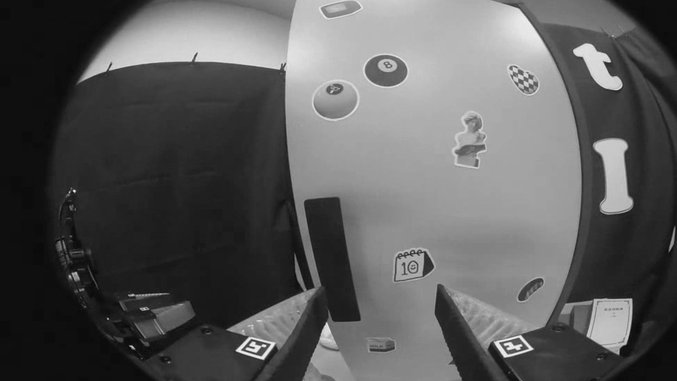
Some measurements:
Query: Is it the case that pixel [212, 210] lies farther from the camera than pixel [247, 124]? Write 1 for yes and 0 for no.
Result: 0
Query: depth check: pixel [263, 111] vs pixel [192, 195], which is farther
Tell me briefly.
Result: Pixel [263, 111] is further away.
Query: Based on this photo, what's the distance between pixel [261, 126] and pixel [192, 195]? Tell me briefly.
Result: roughly 21.8 inches
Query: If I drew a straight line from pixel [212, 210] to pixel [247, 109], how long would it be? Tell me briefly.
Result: They're about 24.6 inches apart.
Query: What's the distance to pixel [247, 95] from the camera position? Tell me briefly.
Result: Looks like 42.9 inches.
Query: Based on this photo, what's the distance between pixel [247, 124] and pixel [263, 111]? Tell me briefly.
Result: Looks like 5.7 inches.
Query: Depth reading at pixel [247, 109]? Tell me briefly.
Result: Roughly 42.9 inches from the viewpoint.
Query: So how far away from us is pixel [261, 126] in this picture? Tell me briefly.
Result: Around 45.1 inches.
